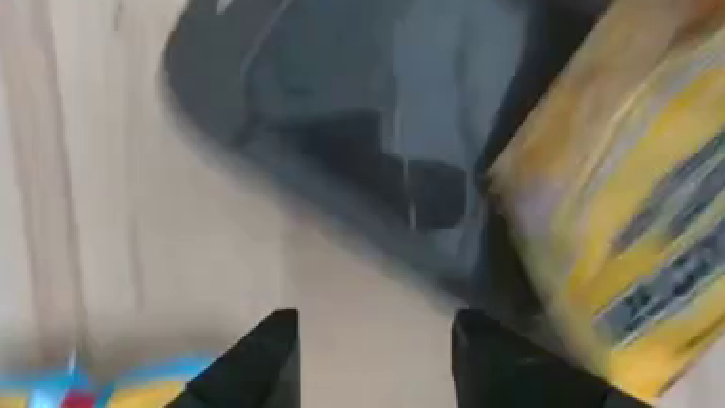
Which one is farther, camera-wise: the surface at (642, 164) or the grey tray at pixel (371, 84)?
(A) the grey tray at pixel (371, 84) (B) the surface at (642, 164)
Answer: (A) the grey tray at pixel (371, 84)
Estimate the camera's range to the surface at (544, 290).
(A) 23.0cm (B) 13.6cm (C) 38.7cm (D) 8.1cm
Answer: (A) 23.0cm
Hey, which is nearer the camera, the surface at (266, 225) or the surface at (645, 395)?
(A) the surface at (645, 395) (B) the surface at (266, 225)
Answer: (A) the surface at (645, 395)
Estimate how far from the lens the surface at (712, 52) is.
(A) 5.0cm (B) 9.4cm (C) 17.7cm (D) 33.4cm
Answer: (C) 17.7cm
